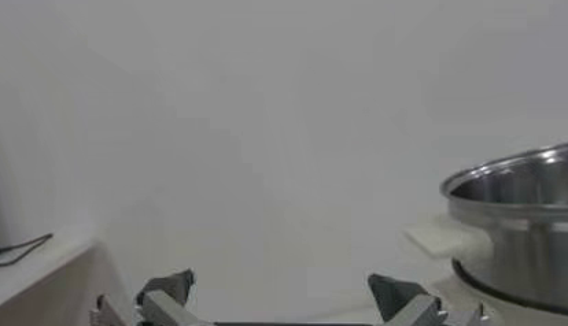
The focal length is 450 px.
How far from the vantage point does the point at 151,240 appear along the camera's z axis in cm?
72.1

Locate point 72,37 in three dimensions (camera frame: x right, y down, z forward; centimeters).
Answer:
(-32.9, -19.4, 68.7)

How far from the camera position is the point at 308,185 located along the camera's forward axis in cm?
70.2

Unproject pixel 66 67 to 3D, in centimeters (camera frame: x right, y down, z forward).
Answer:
(-34.1, -14.9, 69.3)

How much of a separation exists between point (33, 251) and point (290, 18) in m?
0.516

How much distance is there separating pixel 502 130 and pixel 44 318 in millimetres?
791

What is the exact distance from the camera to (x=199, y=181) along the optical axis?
0.708 m

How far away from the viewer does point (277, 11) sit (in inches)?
26.28

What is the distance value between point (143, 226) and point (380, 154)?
39.2 centimetres

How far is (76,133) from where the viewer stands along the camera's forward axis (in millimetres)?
705

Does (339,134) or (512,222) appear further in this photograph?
(339,134)

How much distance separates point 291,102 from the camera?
0.686 meters

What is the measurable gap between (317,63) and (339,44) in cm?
4.2

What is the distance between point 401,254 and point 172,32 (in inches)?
19.30

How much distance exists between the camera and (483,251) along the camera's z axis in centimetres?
34.7

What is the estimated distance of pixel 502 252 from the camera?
13.17 inches

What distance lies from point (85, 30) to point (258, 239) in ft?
1.379

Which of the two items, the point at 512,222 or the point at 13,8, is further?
the point at 13,8

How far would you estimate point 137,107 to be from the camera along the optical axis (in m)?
0.696

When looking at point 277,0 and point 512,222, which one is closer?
point 512,222

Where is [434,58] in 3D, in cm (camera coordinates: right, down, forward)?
(21.7, -15.2, 66.5)
